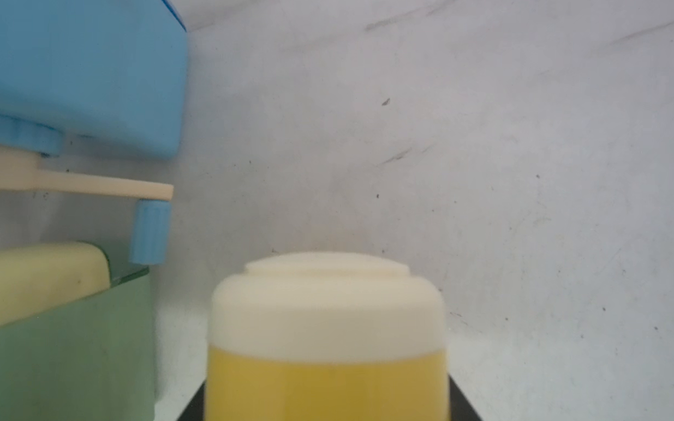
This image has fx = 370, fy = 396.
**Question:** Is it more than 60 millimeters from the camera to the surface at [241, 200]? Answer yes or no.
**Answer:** Yes

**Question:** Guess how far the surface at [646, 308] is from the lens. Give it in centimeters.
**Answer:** Roughly 14.9 centimeters

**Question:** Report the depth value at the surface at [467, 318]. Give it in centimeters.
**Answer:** Roughly 14.6 centimeters

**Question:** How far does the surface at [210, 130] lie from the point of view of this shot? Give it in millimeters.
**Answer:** Roughly 139 millimeters

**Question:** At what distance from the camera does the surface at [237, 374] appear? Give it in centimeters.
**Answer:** Roughly 6.3 centimeters

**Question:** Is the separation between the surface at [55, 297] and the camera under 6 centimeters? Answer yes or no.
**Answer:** No

